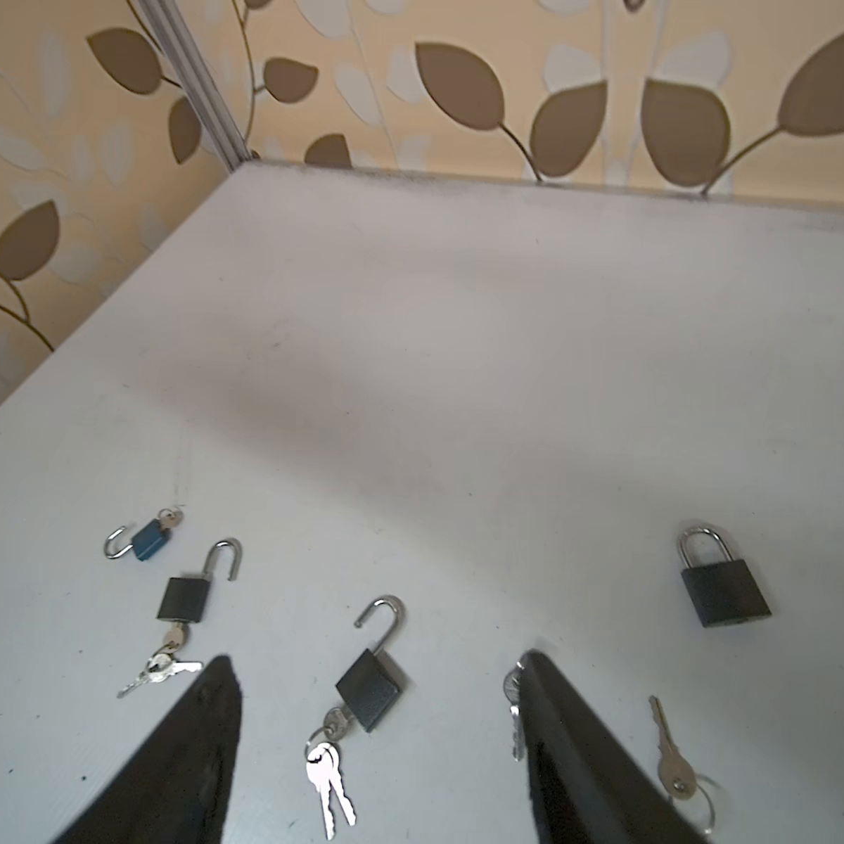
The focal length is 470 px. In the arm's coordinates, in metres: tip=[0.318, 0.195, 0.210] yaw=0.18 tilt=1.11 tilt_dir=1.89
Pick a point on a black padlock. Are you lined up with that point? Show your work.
Black padlock: at (371, 690)
Going straight down, the gripper lands at: (483, 738)
Gap right in the image ≈ -0.062 m
Gap up in the image ≈ 0.023 m
Image right, in the arm's axes = (cos(yaw), sin(yaw)) = (cos(0.18), sin(0.18)) = (0.984, 0.179)
Image up, in the arm's axes = (-sin(yaw), cos(yaw)) = (-0.179, 0.984)
Move = gap right × image right + gap up × image up = -0.062 × (0.984, 0.179) + 0.023 × (-0.179, 0.984) = (-0.065, 0.012) m
Target = tip + move = (0.318, 0.195) + (-0.065, 0.012) = (0.253, 0.207) m
Distance to move = √((-0.065)² + 0.012²) = 0.066 m
Lined up (within 0.02 m)? 0.066 ≥ 0.02, so no
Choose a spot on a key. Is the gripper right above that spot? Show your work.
Key: at (675, 771)
Going straight down, the gripper lands at: (483, 738)
Gap right in the image ≈ 0.090 m
Gap up in the image ≈ -0.015 m
Image right, in the arm's axes = (cos(yaw), sin(yaw)) = (cos(0.18), sin(0.18)) = (0.984, 0.179)
Image up, in the arm's axes = (-sin(yaw), cos(yaw)) = (-0.179, 0.984)
Move = gap right × image right + gap up × image up = 0.090 × (0.984, 0.179) + (-0.015) × (-0.179, 0.984) = (0.091, 0.001) m
Target = tip + move = (0.318, 0.195) + (0.091, 0.001) = (0.409, 0.196) m
Distance to move = √(0.091² + 0.001²) = 0.091 m
Lined up (within 0.02 m)? 0.091 ≥ 0.02, so no
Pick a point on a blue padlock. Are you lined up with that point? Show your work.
Blue padlock: at (150, 537)
Going straight down, the gripper lands at: (483, 738)
Gap right in the image ≈ -0.254 m
Gap up in the image ≈ 0.136 m
Image right, in the arm's axes = (cos(yaw), sin(yaw)) = (cos(0.18), sin(0.18)) = (0.984, 0.179)
Image up, in the arm's axes = (-sin(yaw), cos(yaw)) = (-0.179, 0.984)
Move = gap right × image right + gap up × image up = -0.254 × (0.984, 0.179) + 0.136 × (-0.179, 0.984) = (-0.274, 0.088) m
Target = tip + move = (0.318, 0.195) + (-0.274, 0.088) = (0.044, 0.283) m
Distance to move = √((-0.274)² + 0.088²) = 0.288 m
Lined up (within 0.02 m)? 0.288 ≥ 0.02, so no
